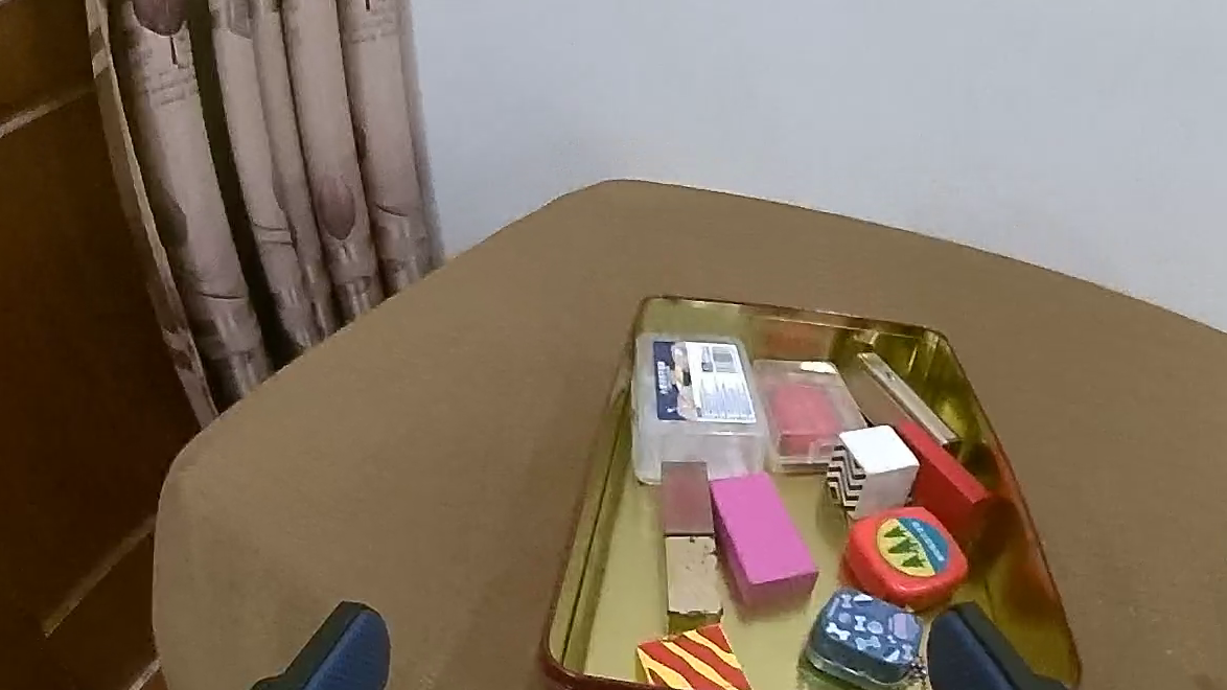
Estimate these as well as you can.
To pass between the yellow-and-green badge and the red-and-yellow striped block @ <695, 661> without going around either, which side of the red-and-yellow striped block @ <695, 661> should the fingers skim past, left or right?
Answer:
Right.
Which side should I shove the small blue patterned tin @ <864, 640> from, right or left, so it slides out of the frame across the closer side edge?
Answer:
Left.
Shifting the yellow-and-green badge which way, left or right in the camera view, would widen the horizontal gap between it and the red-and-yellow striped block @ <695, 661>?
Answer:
Right.
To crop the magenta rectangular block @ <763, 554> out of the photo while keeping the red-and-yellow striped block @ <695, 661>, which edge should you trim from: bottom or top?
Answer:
Top.
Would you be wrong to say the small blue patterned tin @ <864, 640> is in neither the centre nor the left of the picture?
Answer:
No.
